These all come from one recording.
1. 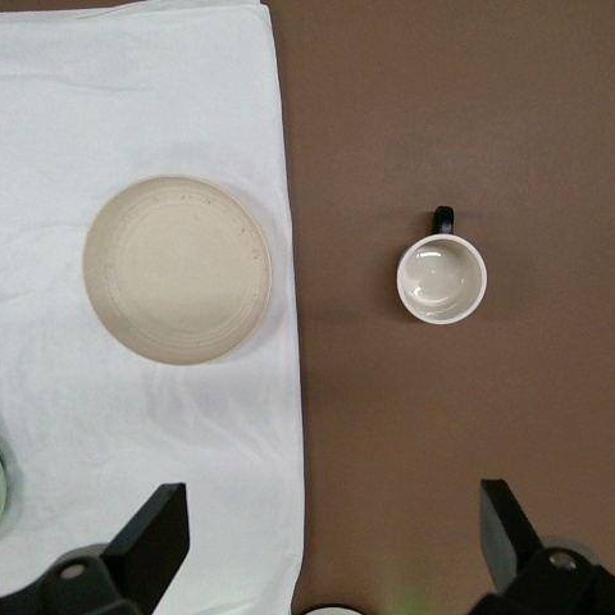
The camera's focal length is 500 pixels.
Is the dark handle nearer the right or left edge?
Right
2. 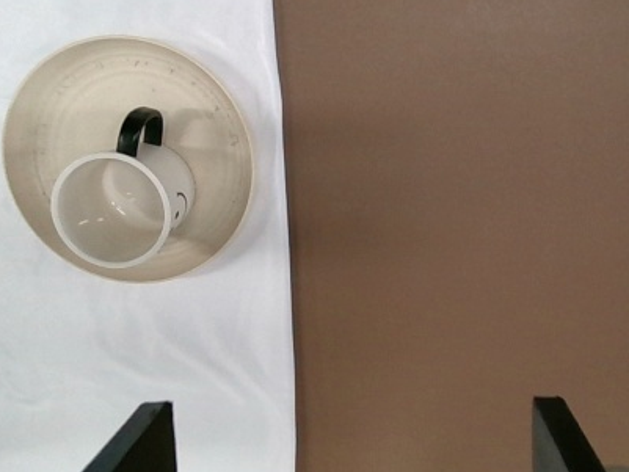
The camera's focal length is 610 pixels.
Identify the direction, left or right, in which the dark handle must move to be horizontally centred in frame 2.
Right
